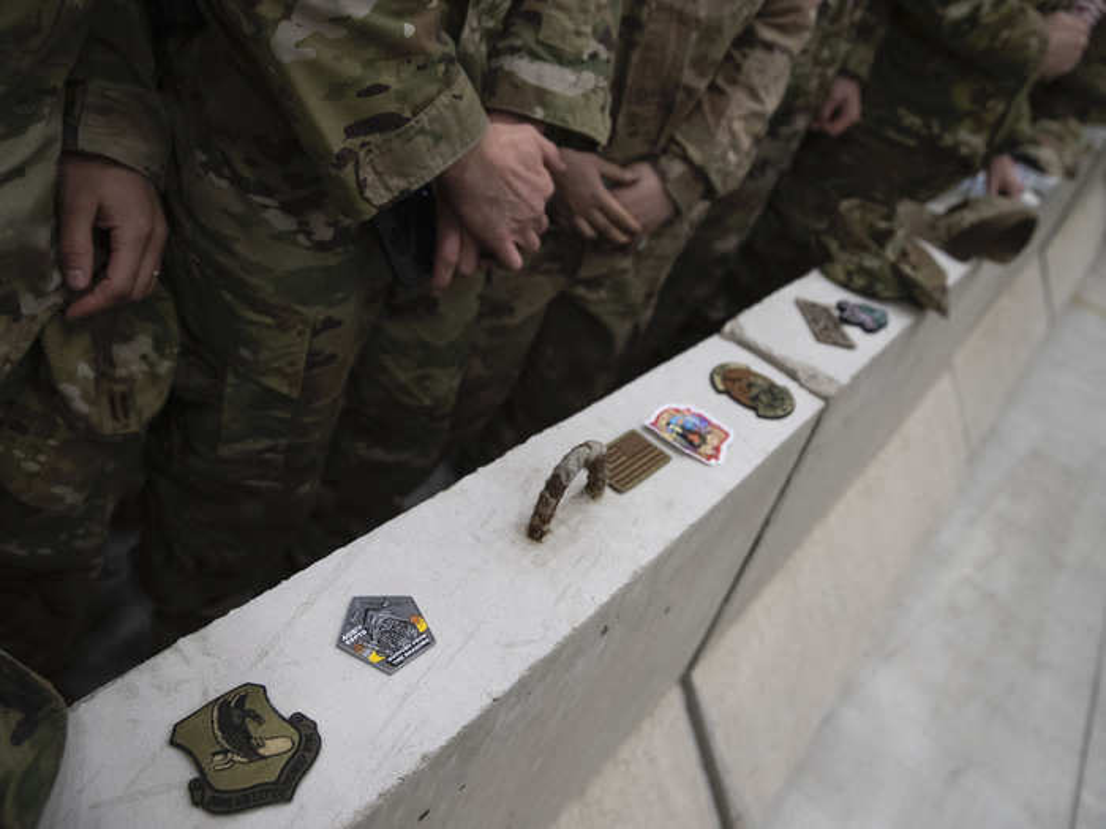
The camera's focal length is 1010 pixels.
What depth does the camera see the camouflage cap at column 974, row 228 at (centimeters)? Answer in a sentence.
Looking through the camera, the camouflage cap at column 974, row 228 is about 152 centimetres away.
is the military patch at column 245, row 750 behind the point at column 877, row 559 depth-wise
no
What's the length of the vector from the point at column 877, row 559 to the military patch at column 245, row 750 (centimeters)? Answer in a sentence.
The straight-line distance between the point at column 877, row 559 and the military patch at column 245, row 750 is 135 centimetres.
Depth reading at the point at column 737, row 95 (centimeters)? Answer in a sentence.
The point at column 737, row 95 has a depth from the camera of 138 centimetres.
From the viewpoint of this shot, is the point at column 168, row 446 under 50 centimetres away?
no
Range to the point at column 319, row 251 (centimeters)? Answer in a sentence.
From the viewpoint of this photo, the point at column 319, row 251 is 105 centimetres away.
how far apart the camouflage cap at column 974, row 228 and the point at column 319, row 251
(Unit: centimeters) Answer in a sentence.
A string stretched from the camouflage cap at column 974, row 228 to the point at column 319, row 251 would measure 100 centimetres.
